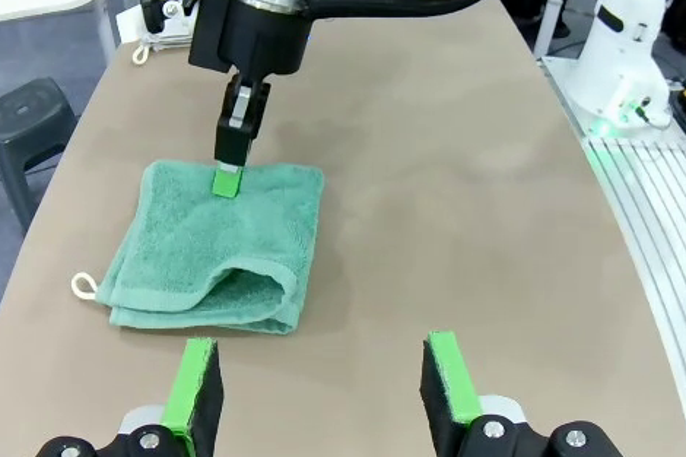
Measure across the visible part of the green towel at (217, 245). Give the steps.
Real size: about 17.3 cm
Endpoints: (124, 242), (313, 250)
Size in the image = sqrt((313 - 124)^2 + (250 - 242)^2) = 189 px
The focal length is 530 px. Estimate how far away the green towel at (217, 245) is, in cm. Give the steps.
Depth = focal length * real size / size in the image = 530 * 17.3 / 189 = 48.5 cm
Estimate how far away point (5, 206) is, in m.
1.73
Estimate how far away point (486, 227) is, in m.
0.49
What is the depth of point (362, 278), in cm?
44.7
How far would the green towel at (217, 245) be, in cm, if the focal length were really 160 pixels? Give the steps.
Depth = focal length * real size / size in the image = 160 * 17.3 / 189 = 14.6 cm
